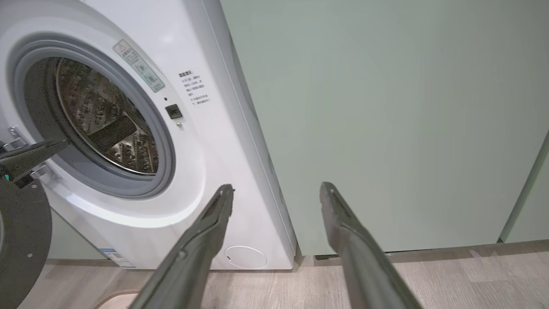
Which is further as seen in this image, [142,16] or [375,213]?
[375,213]

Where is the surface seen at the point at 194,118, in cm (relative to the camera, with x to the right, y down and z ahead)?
(-12.3, -5.5, 32.9)

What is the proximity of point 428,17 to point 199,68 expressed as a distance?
0.920 feet

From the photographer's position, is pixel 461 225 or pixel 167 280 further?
pixel 461 225

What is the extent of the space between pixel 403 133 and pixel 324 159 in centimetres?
12.0

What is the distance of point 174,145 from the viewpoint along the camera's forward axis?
39.3 centimetres

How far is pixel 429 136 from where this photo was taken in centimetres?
30.6

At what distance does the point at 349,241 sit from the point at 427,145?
1.037ft

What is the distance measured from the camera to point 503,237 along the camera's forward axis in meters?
0.407

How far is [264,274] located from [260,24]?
0.589m

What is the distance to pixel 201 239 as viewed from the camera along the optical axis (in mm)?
73

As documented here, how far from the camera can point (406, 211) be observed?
39.2 cm

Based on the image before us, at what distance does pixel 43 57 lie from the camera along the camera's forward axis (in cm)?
32.4

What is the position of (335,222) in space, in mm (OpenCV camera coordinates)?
(23, 26, 81)

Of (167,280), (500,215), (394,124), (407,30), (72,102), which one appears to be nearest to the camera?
(167,280)

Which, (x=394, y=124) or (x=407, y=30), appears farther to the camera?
(x=394, y=124)

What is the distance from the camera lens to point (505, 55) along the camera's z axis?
238 millimetres

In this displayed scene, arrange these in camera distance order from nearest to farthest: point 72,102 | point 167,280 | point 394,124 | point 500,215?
point 167,280 < point 394,124 < point 500,215 < point 72,102

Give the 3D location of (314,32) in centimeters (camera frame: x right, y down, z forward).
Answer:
(4.8, -14.5, 25.1)

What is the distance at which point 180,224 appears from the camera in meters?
0.503

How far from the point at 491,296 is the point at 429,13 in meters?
0.562

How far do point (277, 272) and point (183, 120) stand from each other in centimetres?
46.8

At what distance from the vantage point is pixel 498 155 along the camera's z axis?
1.012 feet
